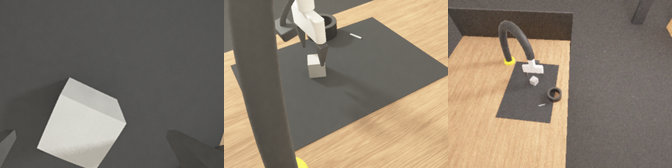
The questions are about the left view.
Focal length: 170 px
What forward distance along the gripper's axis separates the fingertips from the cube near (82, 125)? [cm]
0.7 cm
